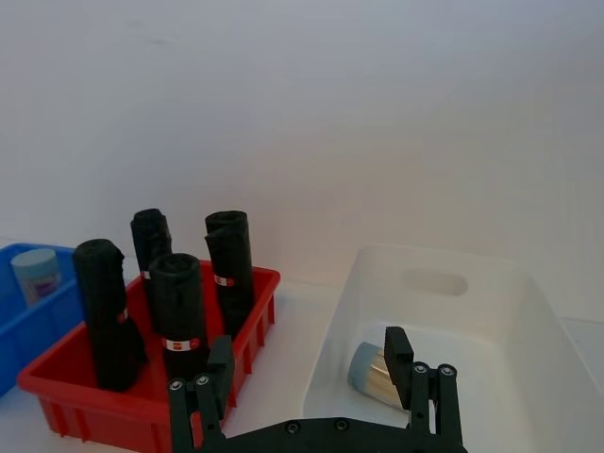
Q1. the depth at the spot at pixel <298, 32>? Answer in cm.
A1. 45.8

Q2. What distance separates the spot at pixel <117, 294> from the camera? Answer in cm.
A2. 35.3

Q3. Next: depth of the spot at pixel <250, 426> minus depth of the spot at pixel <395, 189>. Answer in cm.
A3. -14.0

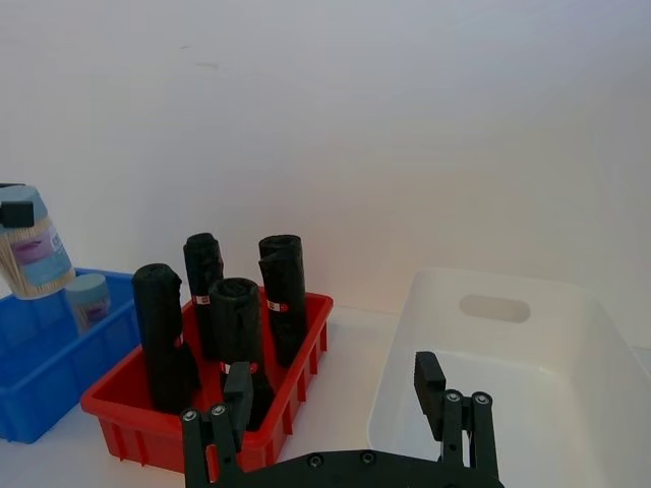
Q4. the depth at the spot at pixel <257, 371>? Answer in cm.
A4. 36.2

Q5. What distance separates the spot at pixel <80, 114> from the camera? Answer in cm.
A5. 62.6

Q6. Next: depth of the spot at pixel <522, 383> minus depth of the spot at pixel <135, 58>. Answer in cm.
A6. -11.9

